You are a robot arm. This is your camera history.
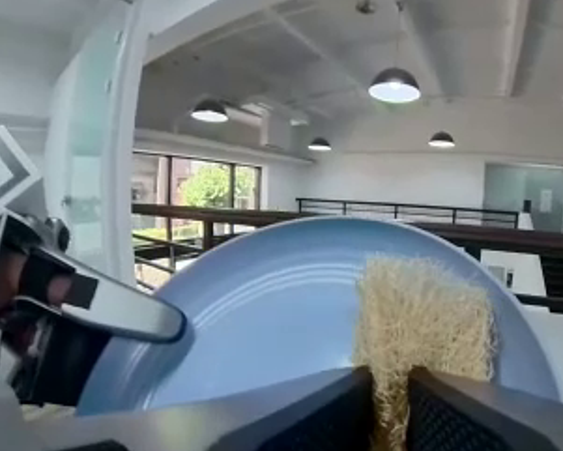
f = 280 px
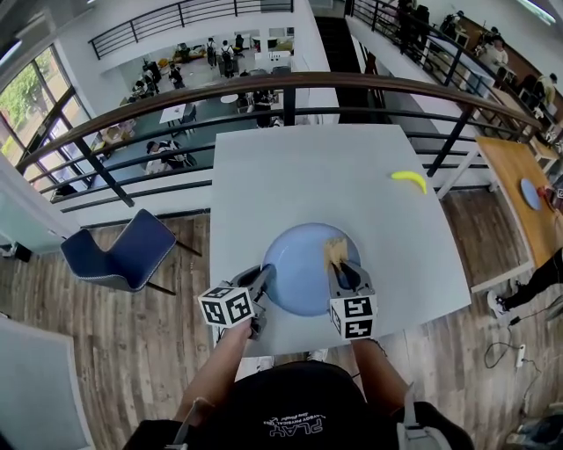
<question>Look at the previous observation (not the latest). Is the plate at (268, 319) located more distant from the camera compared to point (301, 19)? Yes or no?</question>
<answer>No</answer>
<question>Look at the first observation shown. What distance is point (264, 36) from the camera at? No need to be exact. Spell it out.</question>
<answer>Fourteen feet</answer>
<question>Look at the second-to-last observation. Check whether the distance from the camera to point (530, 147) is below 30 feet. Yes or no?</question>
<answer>Yes</answer>
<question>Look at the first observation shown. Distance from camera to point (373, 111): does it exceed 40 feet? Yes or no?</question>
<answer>No</answer>
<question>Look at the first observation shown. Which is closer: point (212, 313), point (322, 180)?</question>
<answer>Point (212, 313)</answer>
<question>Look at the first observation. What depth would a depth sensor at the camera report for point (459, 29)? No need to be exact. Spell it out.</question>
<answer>Ten feet</answer>
